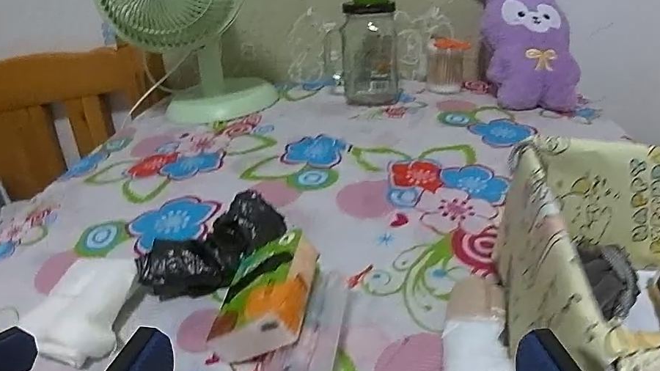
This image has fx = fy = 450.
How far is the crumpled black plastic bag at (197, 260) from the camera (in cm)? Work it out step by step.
Real size ≈ 10.7 cm
Endpoints: (145, 290), (281, 213)
Apparent size = √((281 - 145)² + (290 - 213)²) = 156 px
Distance = focal length · real size / apparent size = 450 · 10.7 / 156 = 30.9 cm
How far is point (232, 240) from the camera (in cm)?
30.0
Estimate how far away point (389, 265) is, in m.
0.31
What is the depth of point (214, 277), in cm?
28.7
